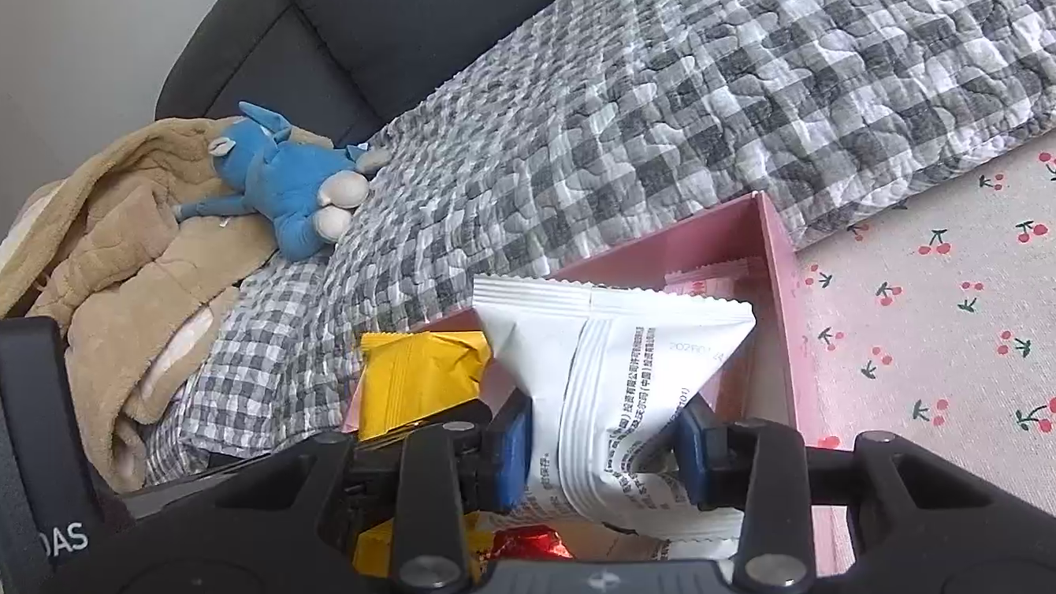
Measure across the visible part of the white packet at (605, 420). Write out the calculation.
Real size ≈ 5.4 cm
Edges: (599, 521), (614, 289)
Size in the image = sqrt((614 - 599)^2 + (521 - 289)^2) = 232 px
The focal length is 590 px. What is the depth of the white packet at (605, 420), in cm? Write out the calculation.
Depth = focal length * real size / size in the image = 590 * 5.4 / 232 = 13.7 cm
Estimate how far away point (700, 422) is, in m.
0.111
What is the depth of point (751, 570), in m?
0.056
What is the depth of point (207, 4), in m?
0.950
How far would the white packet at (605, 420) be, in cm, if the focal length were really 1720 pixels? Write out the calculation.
Depth = focal length * real size / size in the image = 1720 * 5.4 / 232 = 40.0 cm
